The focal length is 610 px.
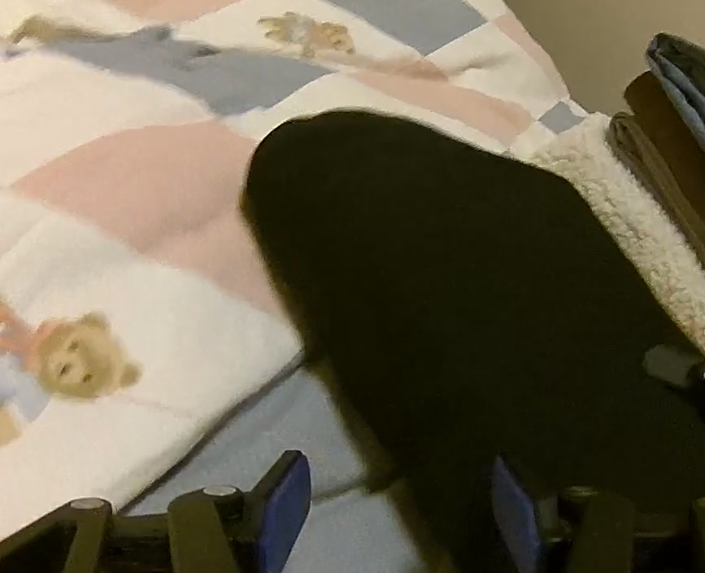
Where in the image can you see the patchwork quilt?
(51, 43)

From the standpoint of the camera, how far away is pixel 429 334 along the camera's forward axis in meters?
0.21

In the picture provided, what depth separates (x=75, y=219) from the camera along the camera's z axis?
0.682ft

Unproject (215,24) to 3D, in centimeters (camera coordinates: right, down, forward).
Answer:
(-10.1, -18.9, 40.5)

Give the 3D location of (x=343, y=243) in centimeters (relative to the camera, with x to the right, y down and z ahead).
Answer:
(-0.3, -1.6, 22.7)

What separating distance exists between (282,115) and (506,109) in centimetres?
27.4

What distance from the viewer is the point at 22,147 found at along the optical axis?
21.4 centimetres

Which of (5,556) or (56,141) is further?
(56,141)

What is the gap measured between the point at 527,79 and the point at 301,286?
1.600 ft

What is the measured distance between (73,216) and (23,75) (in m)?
0.11

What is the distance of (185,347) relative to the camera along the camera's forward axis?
0.21 m

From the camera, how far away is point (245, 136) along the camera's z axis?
0.32 m

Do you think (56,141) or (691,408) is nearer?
(56,141)

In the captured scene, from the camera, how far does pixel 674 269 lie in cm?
42.3

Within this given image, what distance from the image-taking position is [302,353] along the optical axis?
23.7 centimetres

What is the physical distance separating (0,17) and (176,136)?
152mm

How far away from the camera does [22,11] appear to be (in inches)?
11.62

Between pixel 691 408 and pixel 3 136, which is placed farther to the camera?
pixel 691 408

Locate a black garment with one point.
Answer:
(458, 287)
